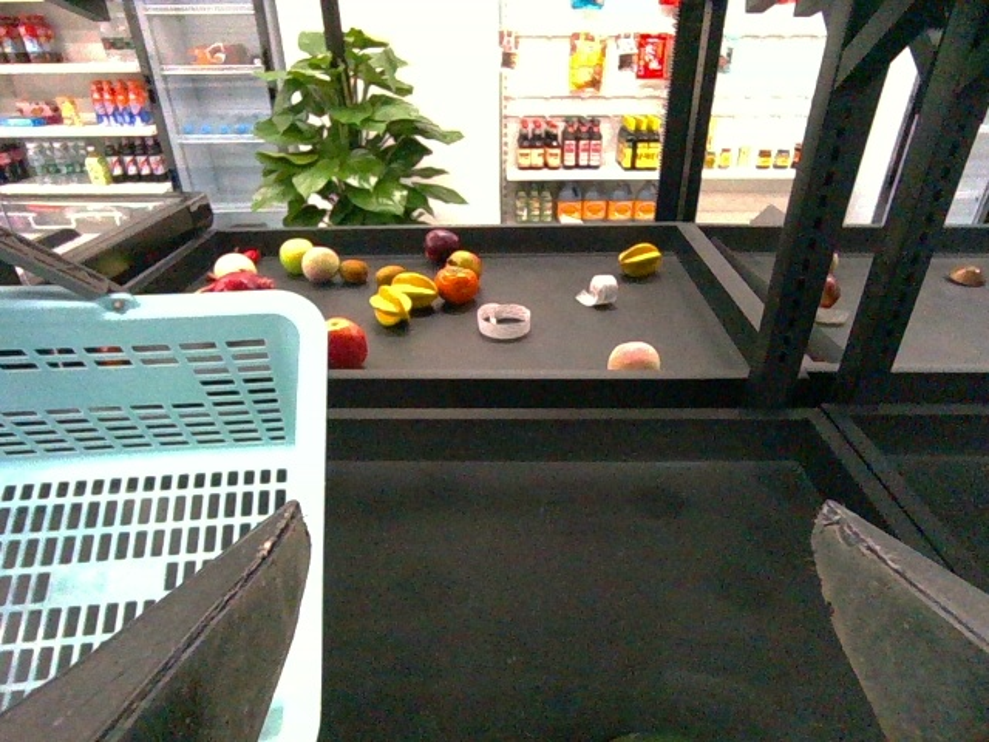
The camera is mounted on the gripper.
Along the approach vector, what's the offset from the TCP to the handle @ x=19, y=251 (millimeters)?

About 261 millimetres along the axis.

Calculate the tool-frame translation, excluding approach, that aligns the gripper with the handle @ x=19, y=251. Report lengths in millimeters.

You'd move 280 millimetres to the left and 41 millimetres down.

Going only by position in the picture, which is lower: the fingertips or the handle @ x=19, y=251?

The fingertips are lower in the picture.

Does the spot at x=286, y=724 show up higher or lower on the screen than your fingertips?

The spot at x=286, y=724 is lower in the photo.

